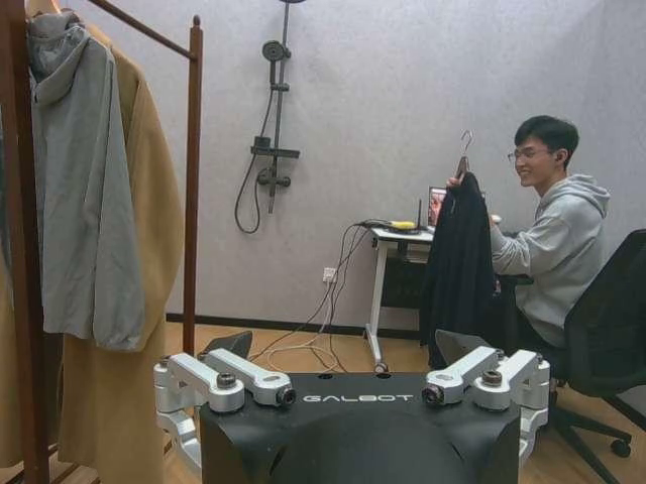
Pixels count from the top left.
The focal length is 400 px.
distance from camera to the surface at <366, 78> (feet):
7.6
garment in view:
True.
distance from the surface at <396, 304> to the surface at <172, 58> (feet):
6.2
